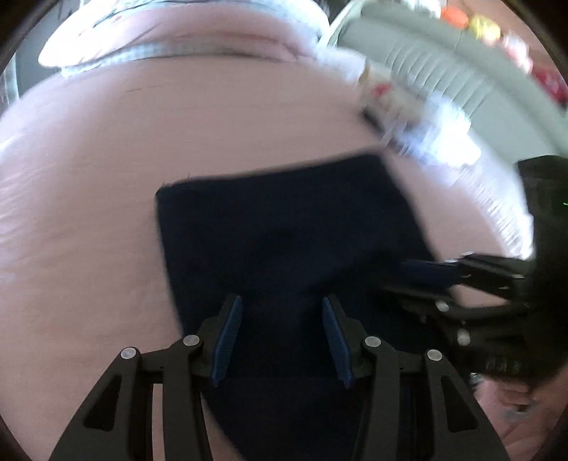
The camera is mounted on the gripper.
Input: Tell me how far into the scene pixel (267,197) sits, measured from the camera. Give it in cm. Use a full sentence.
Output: Pixel (267,197) is at a depth of 18.9 centimetres.
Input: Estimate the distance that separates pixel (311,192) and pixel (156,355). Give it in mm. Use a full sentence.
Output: Pixel (311,192) and pixel (156,355) are 181 millimetres apart.
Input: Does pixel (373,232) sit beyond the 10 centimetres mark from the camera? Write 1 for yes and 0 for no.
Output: 1
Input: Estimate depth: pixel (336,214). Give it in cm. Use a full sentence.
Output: From the lens, pixel (336,214) is about 19.4 centimetres away.
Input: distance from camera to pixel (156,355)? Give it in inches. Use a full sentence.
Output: From the viewpoint of this photo, pixel (156,355) is 2.7 inches away.
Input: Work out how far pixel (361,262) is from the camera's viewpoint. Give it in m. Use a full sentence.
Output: In camera coordinates, pixel (361,262) has a depth of 0.175 metres.
